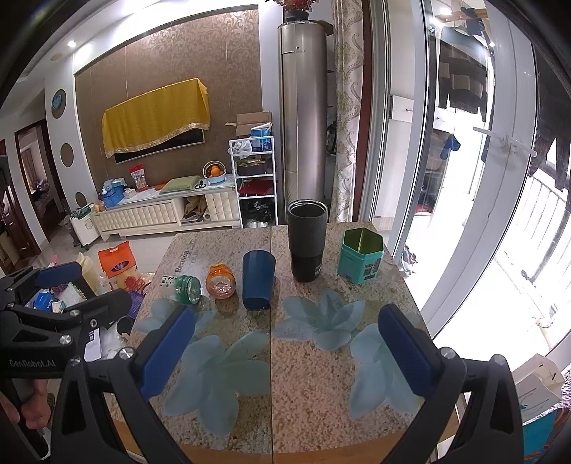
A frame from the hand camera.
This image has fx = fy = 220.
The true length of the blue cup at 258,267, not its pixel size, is thirteen centimetres.
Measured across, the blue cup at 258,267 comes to six centimetres.
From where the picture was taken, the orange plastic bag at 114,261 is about seventy-two centimetres away.
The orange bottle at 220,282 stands six centimetres high.
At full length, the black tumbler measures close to eighteen centimetres.
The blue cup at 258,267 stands seven centimetres high.
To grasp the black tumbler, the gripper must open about seven centimetres.
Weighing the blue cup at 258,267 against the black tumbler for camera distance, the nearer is the black tumbler.
